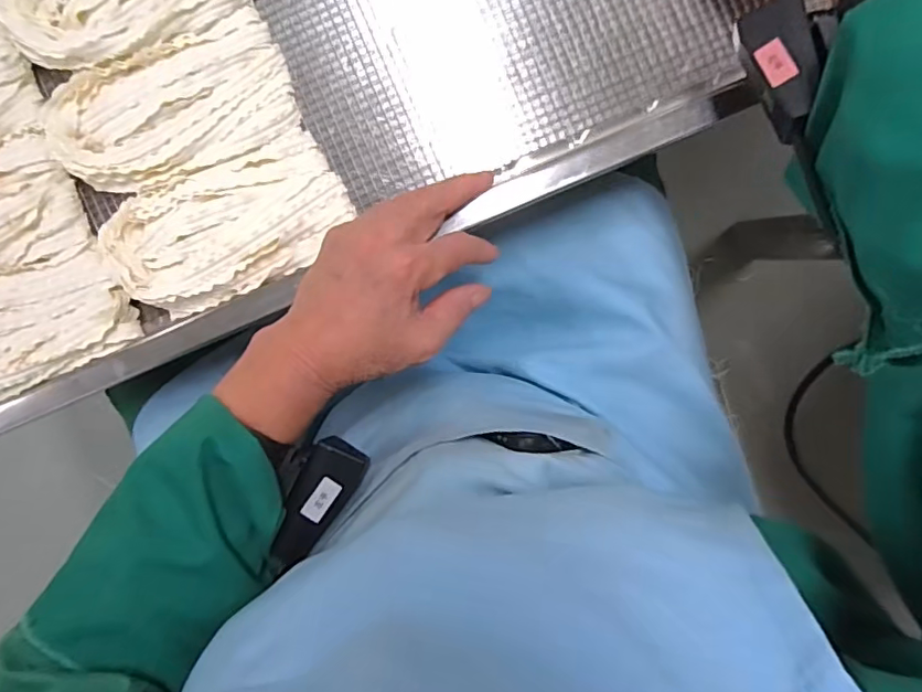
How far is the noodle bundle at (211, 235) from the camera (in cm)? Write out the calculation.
Endpoints: (116, 275), (342, 183)
Physical size ≈ 15.6 cm
Size in the image = √((342 - 116)² + (275 - 183)²) = 244 px
Focal length ≈ 630 px
Depth = focal length · physical size / size in the image = 630 · 15.6 / 244 = 40.3 cm
